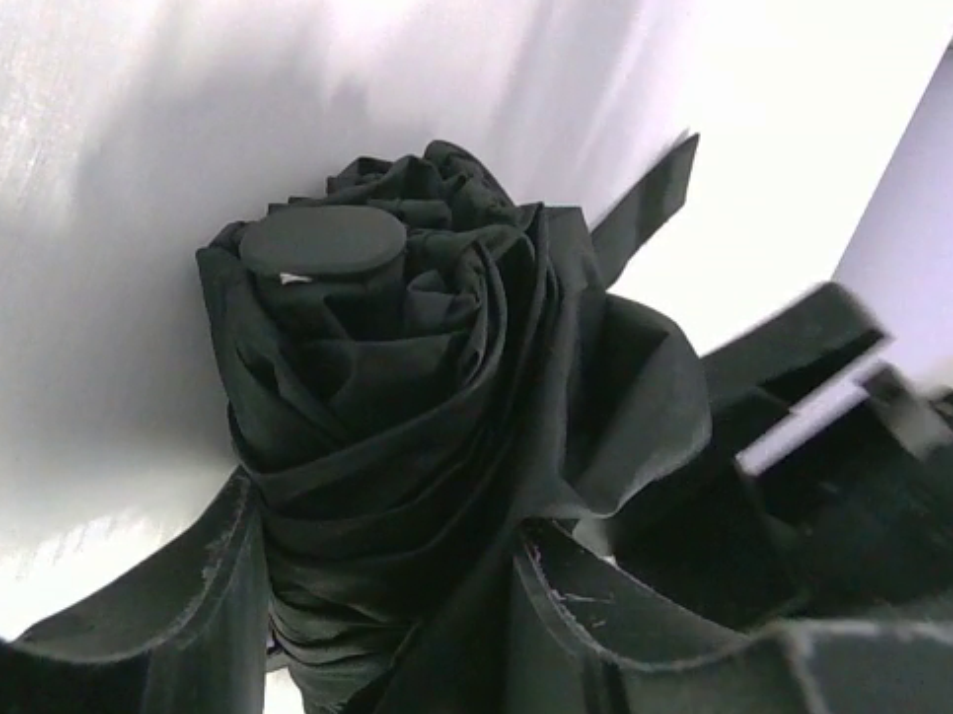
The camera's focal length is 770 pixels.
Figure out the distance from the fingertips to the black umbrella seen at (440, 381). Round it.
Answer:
4 cm.
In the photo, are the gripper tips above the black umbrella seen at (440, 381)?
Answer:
No.
